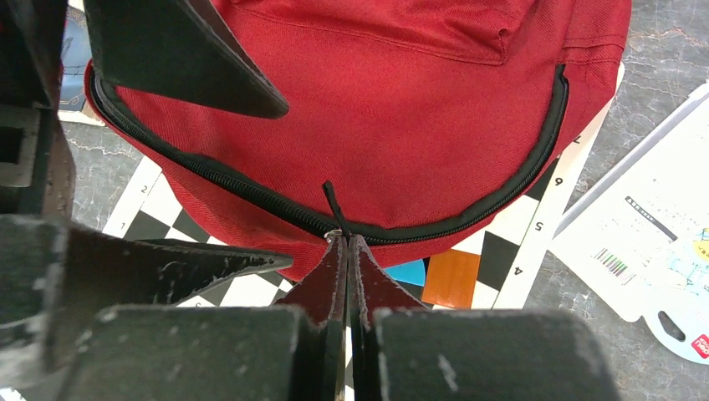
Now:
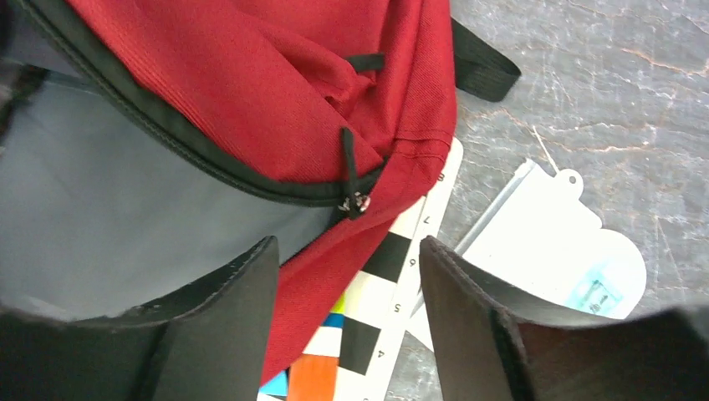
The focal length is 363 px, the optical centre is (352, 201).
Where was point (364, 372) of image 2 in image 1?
[499, 286]
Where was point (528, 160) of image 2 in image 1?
[706, 82]
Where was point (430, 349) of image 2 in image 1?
[574, 274]
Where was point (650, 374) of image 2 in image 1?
on the gripper
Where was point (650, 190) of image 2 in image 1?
out of view
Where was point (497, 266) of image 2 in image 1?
[662, 192]
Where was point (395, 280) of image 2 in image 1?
[539, 198]
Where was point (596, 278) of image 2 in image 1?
out of view
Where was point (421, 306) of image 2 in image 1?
[568, 226]
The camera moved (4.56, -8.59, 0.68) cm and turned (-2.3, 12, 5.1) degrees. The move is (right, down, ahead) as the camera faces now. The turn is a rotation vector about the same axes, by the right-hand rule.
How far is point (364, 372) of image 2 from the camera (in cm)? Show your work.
In image 1: (499, 286)
Lens distortion: small
With the camera's turn undone = (499, 286) rotated by (2.3, -12, -5.1) degrees = (421, 257)
Parallax in y = 257 − 372 = -115 px
Pixels from centre = 257 − 201 = 56 px
Depth = (focal length × move down − pixels from centre × move ahead) ÷ parallax = (363 × (-8.59) − 56 × 0.68) ÷ (-115) = (-3118.17 − 38.08) ÷ (-115) = -3156.25 ÷ (-115) = 27.4 cm
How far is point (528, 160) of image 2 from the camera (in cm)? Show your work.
In image 1: (706, 82)
Lens distortion: small
With the camera's turn undone = (706, 82) rotated by (2.3, -12, -5.1) degrees = (575, 61)
Parallax in y = 61 − 160 = -99 px
Pixels from centre = 61 − 201 = -140 px
Depth = (focal length × move down − pixels from centre × move ahead) ÷ parallax = (363 × (-8.59) − (-140) × 0.68) ÷ (-99) = (-3118.17 − (-95.2)) ÷ (-99) = -3022.97 ÷ (-99) = 30.5 cm
